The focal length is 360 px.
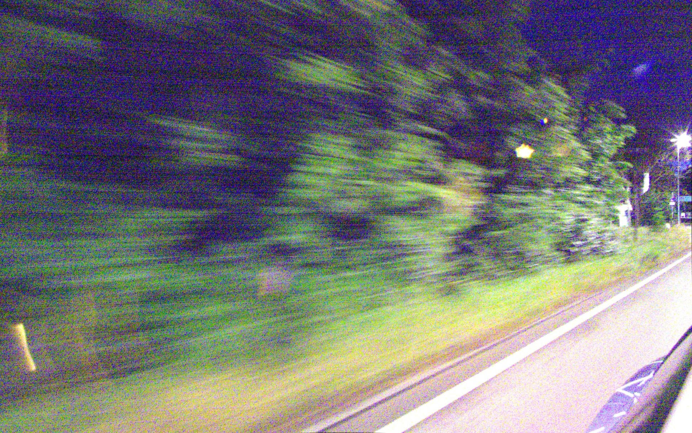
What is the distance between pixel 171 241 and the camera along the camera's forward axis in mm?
4573

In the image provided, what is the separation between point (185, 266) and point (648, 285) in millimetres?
9152

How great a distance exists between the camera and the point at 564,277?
21.8 feet

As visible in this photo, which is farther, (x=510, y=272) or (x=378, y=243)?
(x=510, y=272)

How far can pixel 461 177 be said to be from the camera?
23.2 feet

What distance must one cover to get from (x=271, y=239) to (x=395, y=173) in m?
2.98

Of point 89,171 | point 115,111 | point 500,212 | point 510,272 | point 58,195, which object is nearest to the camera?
point 58,195

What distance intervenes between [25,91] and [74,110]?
0.54m

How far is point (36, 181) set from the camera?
322cm

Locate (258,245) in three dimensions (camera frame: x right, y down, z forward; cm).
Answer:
(-113, 44, 493)

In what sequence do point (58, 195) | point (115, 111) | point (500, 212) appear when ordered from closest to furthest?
1. point (58, 195)
2. point (115, 111)
3. point (500, 212)

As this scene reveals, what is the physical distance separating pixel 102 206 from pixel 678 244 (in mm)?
18016

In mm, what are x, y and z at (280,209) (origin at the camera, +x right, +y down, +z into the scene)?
(-848, -39, 5002)

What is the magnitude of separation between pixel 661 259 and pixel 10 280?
1491 centimetres

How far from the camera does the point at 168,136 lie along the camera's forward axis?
473 cm

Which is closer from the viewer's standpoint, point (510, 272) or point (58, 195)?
point (58, 195)

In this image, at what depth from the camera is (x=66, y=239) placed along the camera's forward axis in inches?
133

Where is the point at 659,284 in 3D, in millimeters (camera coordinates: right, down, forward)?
(6824, 1500, 7690)

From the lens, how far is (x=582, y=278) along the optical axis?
674 cm

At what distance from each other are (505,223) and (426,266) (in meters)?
2.47

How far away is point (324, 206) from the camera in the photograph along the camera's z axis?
16.0 feet

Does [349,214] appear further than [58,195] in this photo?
Yes

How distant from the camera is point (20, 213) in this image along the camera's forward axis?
11.4ft
